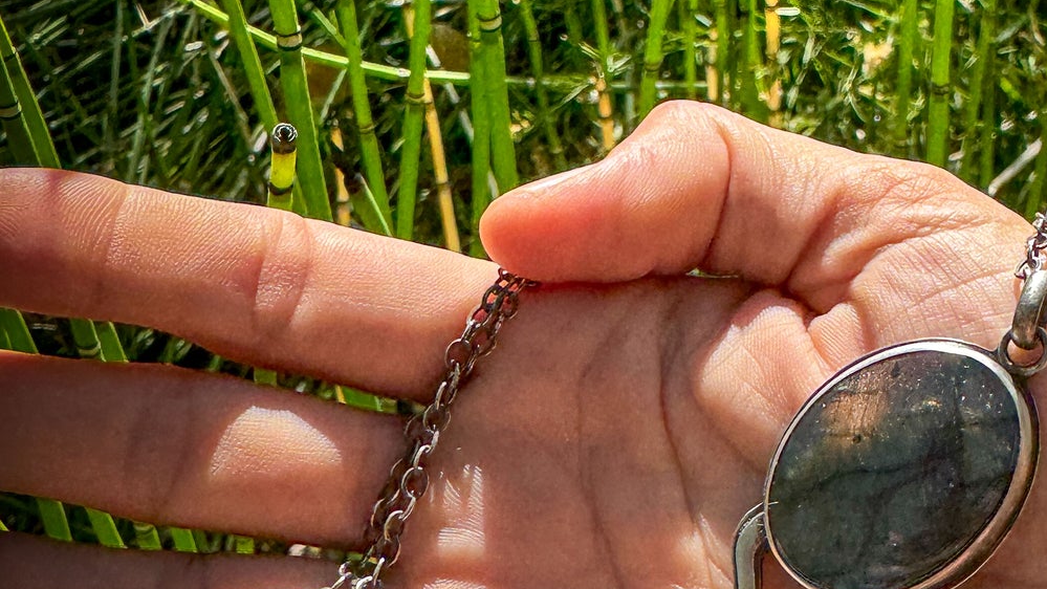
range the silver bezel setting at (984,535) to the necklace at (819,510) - 20 millimeters
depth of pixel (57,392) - 280 millimeters
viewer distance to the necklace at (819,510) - 279 millimeters
